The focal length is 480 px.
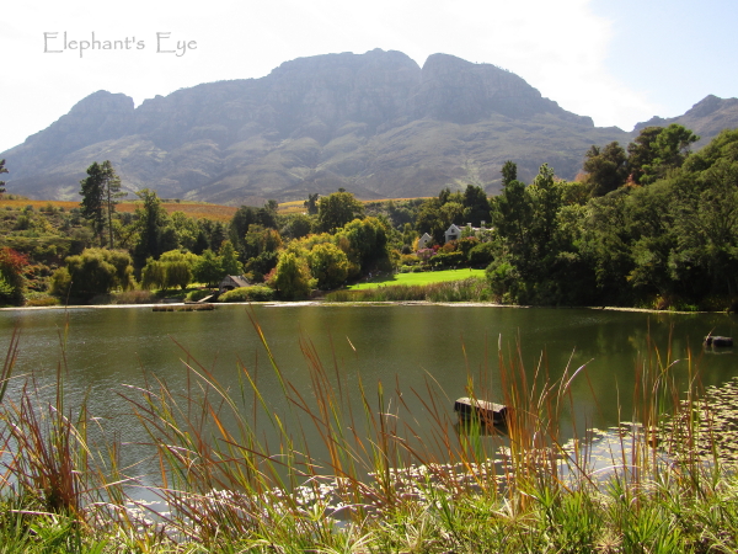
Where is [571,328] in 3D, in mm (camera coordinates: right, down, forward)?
(8875, 2239, 21250)

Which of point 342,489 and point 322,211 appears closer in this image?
point 342,489

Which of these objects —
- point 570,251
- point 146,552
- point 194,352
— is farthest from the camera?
point 570,251

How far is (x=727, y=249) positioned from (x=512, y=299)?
1362 cm

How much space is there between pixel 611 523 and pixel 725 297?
88.8 feet

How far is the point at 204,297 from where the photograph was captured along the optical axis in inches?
1913

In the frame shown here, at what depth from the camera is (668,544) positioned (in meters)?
2.34

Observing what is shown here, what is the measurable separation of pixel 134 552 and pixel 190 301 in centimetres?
4820

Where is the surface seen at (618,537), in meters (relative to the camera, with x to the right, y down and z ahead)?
(1.28, 1.33, 2.48)

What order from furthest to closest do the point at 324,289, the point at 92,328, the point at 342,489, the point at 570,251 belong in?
the point at 324,289
the point at 570,251
the point at 92,328
the point at 342,489

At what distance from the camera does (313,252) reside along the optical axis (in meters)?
51.0

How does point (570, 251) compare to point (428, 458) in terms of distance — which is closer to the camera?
point (428, 458)

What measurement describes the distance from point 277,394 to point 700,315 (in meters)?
21.2

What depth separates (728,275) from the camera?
76.5 ft

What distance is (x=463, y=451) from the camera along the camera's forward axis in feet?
10.1

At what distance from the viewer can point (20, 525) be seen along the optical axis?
2.65 m

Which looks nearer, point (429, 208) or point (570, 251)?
point (570, 251)

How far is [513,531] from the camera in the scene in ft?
8.32

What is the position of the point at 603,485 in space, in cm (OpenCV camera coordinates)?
(217, 193, 449)

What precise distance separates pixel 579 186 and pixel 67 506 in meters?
57.0

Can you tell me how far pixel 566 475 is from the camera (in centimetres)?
534

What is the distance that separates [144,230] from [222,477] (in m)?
59.1

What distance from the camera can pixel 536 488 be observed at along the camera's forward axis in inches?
114
